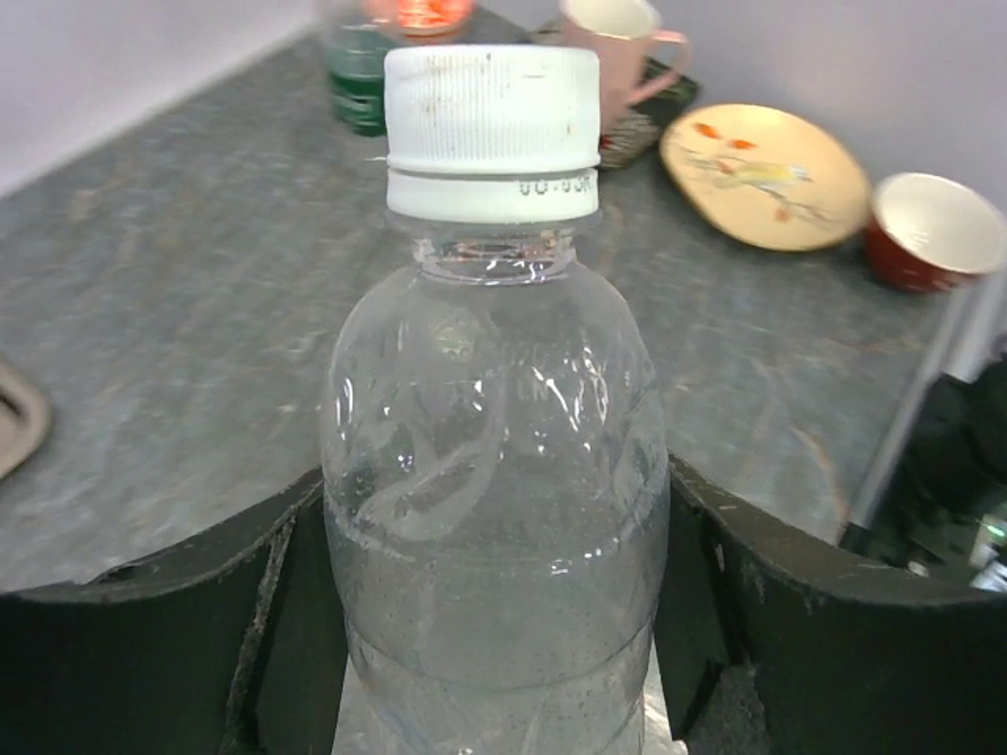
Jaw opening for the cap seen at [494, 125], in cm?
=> About 2.8 centimetres
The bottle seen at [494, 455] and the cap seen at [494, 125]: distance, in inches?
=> About 1.7 inches
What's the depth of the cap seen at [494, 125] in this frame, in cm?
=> About 7.5 centimetres
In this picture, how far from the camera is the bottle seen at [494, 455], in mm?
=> About 84 millimetres
